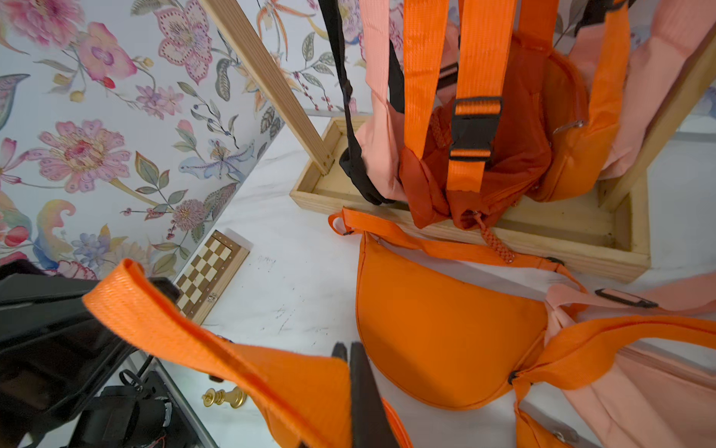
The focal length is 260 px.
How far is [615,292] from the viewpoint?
318mm

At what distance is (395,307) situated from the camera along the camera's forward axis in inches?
16.01

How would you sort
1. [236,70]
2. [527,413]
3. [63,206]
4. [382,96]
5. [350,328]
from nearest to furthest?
[382,96]
[527,413]
[350,328]
[63,206]
[236,70]

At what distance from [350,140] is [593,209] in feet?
1.214

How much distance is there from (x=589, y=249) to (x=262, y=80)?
533 mm

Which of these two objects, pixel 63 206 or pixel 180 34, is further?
pixel 180 34

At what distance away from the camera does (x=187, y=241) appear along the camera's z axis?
742mm

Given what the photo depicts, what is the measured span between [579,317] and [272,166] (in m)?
0.707

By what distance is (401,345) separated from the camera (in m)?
0.382

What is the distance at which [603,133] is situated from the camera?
0.232 meters

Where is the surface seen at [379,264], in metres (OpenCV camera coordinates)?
(0.035, 0.064, 0.447)

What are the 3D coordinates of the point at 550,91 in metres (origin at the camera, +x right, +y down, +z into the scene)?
(0.249, -0.160, 0.335)

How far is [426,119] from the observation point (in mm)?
273

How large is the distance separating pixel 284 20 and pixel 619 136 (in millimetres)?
685

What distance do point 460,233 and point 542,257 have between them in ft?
0.351

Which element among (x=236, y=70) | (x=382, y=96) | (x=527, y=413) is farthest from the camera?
(x=236, y=70)

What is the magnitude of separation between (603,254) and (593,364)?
137 millimetres

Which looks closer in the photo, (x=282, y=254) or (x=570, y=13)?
(x=570, y=13)

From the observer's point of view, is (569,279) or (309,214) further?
(309,214)

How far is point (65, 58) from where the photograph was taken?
46.2 cm

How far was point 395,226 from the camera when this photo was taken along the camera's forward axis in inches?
16.00

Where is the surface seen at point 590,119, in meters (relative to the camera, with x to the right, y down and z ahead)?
(0.200, -0.084, 0.225)

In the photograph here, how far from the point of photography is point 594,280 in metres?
0.358
